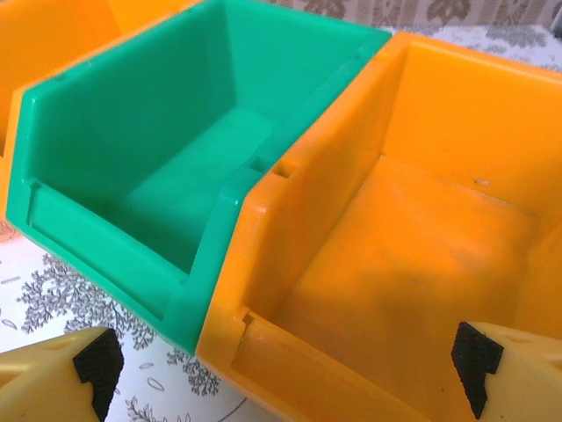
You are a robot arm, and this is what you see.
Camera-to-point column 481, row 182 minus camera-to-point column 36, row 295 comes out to 3.1 cm.
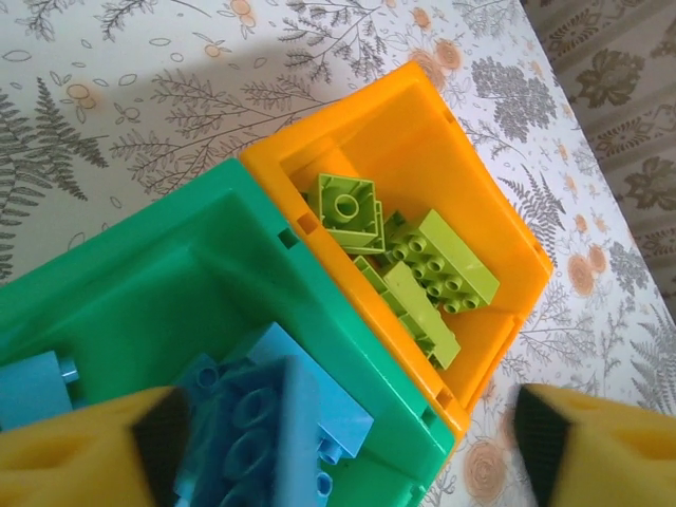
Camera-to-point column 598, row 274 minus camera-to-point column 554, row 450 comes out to 33.0 cm.
